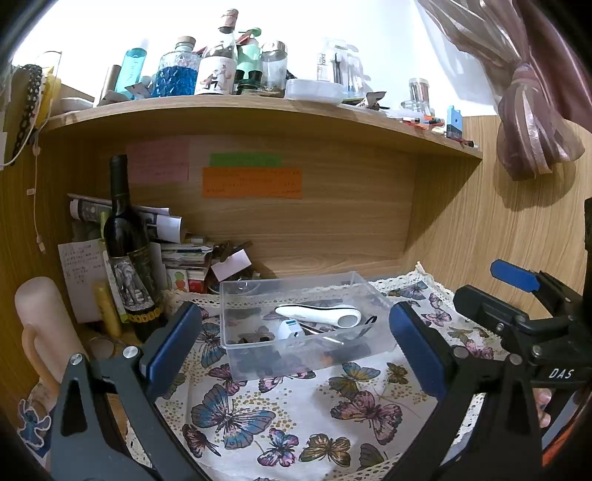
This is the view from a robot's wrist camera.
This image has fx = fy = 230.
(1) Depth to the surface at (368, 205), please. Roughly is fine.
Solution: Roughly 53 centimeters from the viewpoint.
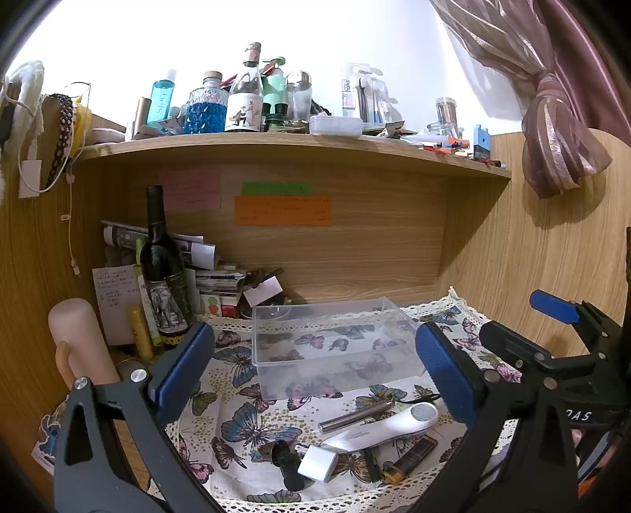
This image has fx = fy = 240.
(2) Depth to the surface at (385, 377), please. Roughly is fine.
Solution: Roughly 32 centimeters from the viewpoint.
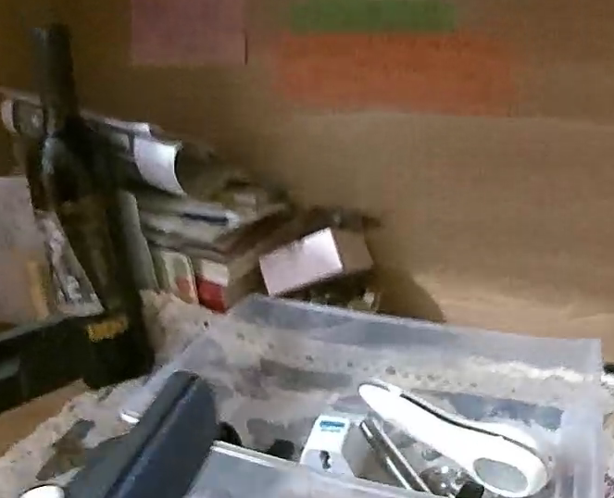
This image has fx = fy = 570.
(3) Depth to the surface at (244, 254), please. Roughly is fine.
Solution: Roughly 47 centimeters from the viewpoint.
